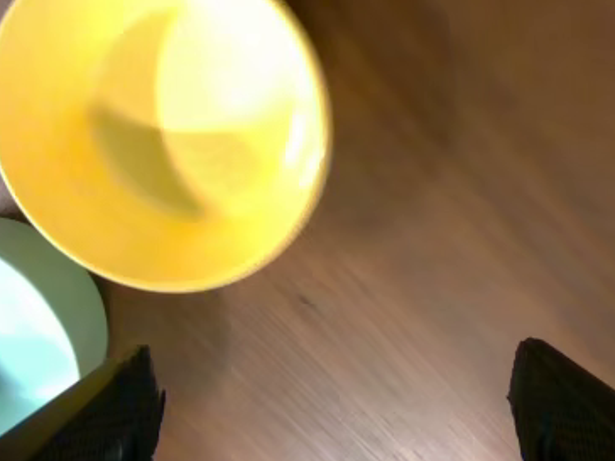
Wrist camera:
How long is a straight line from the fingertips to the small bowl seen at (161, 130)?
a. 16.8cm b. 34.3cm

a.

